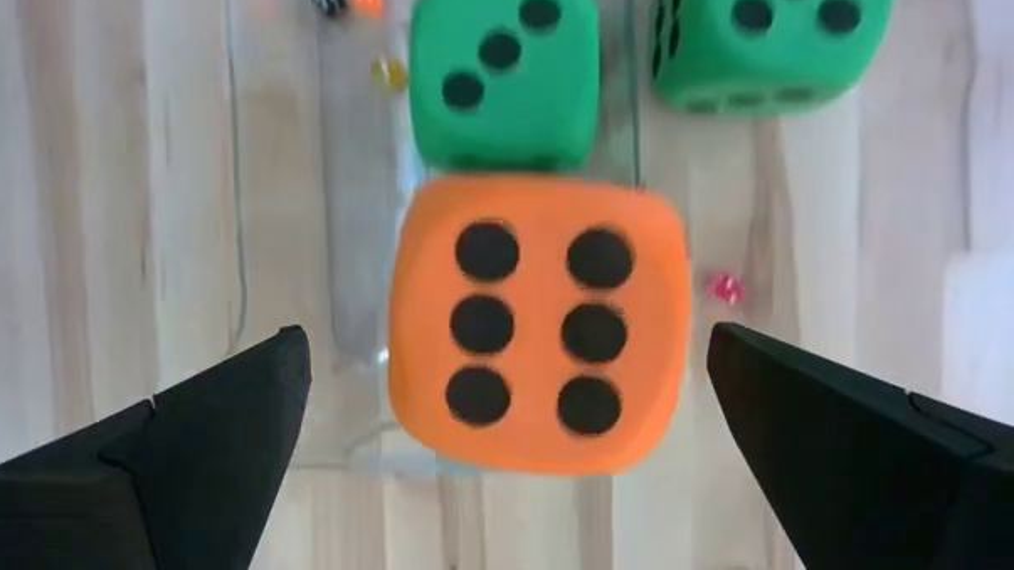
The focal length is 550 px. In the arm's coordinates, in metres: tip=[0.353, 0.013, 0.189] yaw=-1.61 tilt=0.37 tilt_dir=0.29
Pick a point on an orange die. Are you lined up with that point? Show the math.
Orange die: pixel (540, 293)
Where the gripper would land: (527, 337)
Error right in the picture ≈ 0.004 m
Error up in the picture ≈ 0.011 m
Picture right, in the arm's axes = (cos(yaw), sin(yaw)) = (cos(-1.61), sin(-1.61)) = (-0.039, -0.999)
Picture up, in the arm's axes = (-sin(yaw), cos(yaw)) = (0.999, -0.039)
Move = error right × picture right + error up × picture up = 0.004 × (-0.039, -0.999) + 0.011 × (0.999, -0.039) = (0.011, -0.004) m
New position = tip + move = (0.353, 0.013) + (0.011, -0.004) = (0.364, 0.009) m
Distance to move = √(0.011² + (-0.004)²) = 0.012 m
Lined up (within 0.02 m)? 0.012 < 0.02, so yes
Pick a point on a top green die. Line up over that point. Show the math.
Top green die: pixel (503, 41)
Where the gripper would land: (527, 337)
Error right in the picture ≈ -0.011 m
Error up in the picture ≈ 0.108 m
Picture right, in the arm's axes = (cos(yaw), sin(yaw)) = (cos(-1.61), sin(-1.61)) = (-0.039, -0.999)
Picture up, in the arm's axes = (-sin(yaw), cos(yaw)) = (0.999, -0.039)
Move = error right × picture right + error up × picture up = -0.011 × (-0.039, -0.999) + 0.108 × (0.999, -0.039) = (0.108, 0.007) m
New position = tip + move = (0.353, 0.013) + (0.108, 0.007) = (0.461, 0.020) m
Distance to move = √(0.108² + 0.007²) = 0.108 m
Lined up before moving (within 0.02 m)? 0.108 ≥ 0.02, so no
